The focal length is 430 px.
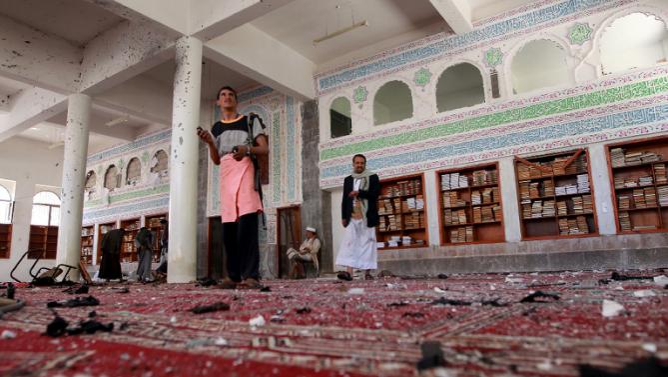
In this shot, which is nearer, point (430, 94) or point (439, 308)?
point (439, 308)

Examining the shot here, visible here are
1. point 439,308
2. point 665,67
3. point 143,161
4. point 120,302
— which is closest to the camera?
point 439,308

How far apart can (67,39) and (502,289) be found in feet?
28.4

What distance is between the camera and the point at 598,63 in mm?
6363

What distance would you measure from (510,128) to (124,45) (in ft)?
21.4

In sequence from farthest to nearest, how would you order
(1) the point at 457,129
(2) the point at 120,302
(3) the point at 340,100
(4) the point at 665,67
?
(3) the point at 340,100, (1) the point at 457,129, (4) the point at 665,67, (2) the point at 120,302

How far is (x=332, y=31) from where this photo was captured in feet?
26.8

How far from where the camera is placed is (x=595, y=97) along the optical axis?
6.29 meters

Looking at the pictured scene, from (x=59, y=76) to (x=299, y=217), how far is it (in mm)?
5109

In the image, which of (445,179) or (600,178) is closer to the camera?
(600,178)

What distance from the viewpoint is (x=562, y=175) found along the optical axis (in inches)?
262

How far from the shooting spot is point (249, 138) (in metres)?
3.28

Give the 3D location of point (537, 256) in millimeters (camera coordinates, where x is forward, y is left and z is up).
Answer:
(6395, -3010, -1003)

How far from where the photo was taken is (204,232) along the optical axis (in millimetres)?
10109

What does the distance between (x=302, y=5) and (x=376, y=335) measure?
7240mm

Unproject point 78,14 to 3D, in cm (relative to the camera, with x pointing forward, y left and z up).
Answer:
(707, 418, 284)

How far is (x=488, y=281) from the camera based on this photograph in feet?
11.5

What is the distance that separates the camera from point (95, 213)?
1335 centimetres

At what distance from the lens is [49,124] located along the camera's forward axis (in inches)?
483

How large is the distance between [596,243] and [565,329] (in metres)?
5.98

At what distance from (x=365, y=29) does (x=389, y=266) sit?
435 centimetres

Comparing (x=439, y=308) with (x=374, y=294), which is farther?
(x=374, y=294)

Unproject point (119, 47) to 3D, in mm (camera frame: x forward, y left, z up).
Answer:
(7383, 3663, 2402)
